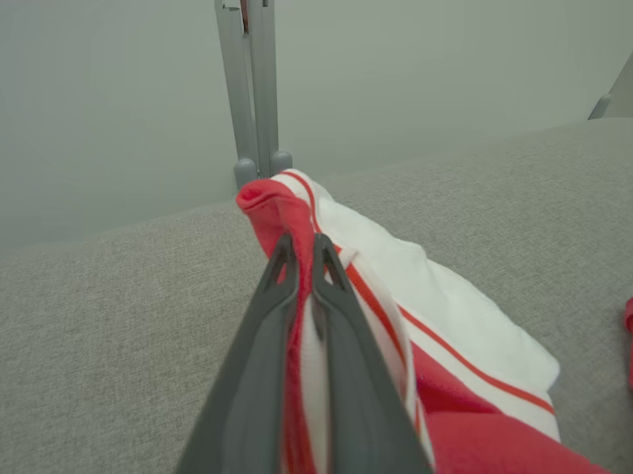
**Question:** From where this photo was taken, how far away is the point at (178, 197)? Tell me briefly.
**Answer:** Close to 21.1 inches.

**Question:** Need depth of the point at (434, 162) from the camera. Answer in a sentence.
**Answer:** The point at (434, 162) sits about 13.1 inches away.

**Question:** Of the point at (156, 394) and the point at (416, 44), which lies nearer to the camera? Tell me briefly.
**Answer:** The point at (156, 394), I think.

